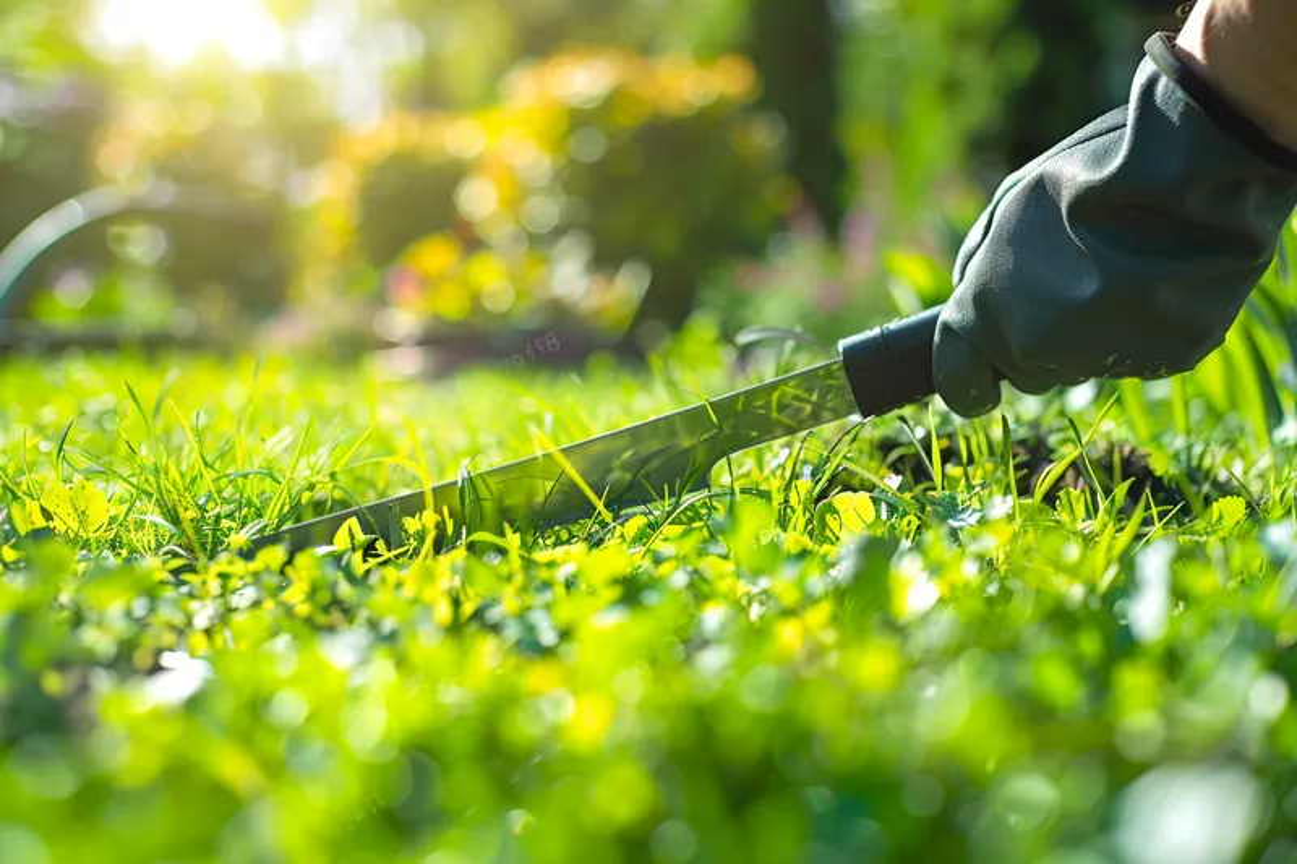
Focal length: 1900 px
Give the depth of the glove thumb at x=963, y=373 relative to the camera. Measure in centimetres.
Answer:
97.1 cm.
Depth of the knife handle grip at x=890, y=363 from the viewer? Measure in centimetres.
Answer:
98.7 cm.
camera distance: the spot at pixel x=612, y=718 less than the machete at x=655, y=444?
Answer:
Yes.
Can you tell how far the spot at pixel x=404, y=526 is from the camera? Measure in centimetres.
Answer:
95.9 cm.
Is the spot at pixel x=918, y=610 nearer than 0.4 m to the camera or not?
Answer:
No.
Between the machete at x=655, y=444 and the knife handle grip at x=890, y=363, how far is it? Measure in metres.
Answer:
0.130 m.
